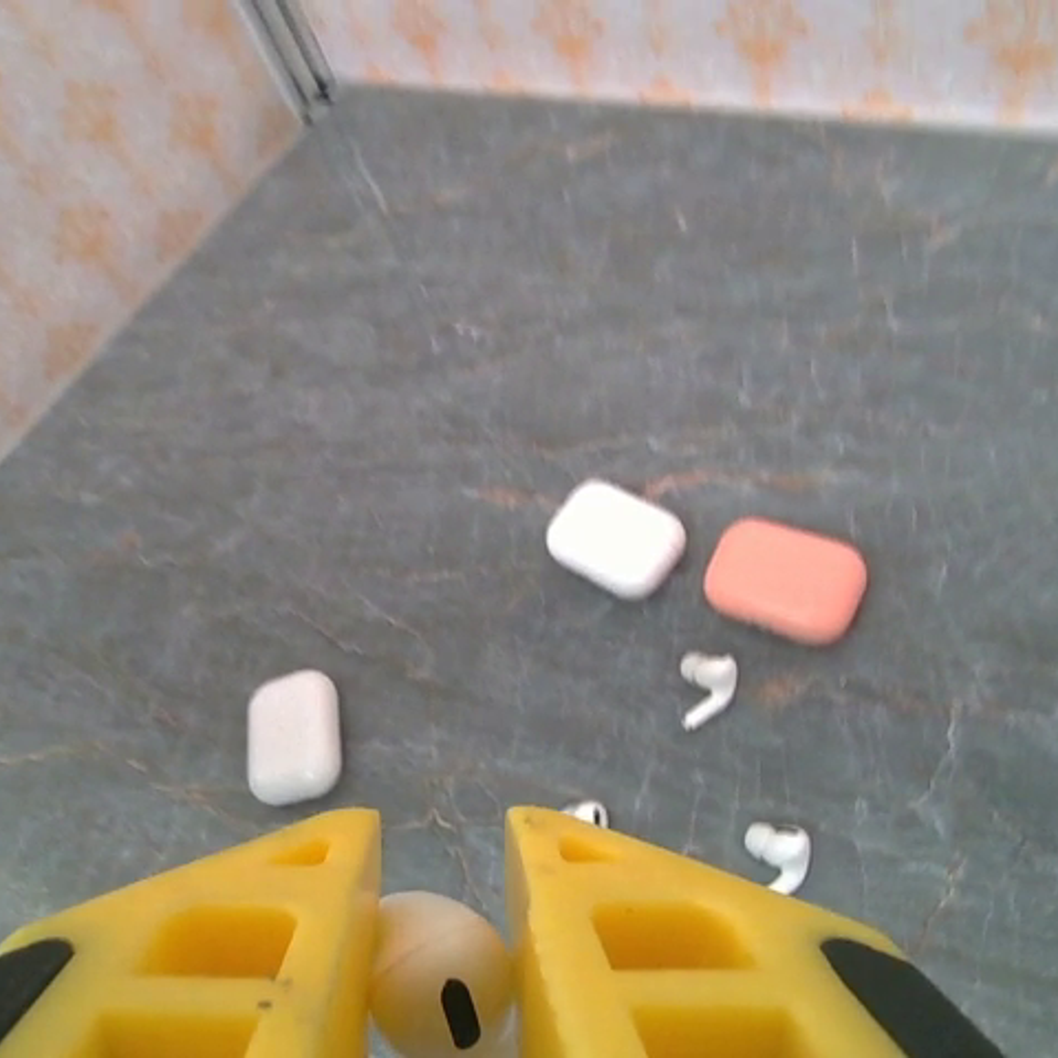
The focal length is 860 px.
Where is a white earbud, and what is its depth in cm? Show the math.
Position in the image: (715, 673)
Opposite edges: (709, 655), (709, 719)
Span in the image = 719 − 655 = 64 px
Physical span ≈ 2.5 cm
Depth = focal length × physical span / span in the image = 860 × 2.5 / 64 = 33.6 cm
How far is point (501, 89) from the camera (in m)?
0.662
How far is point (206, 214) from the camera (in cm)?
78.4
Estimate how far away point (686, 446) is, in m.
0.422
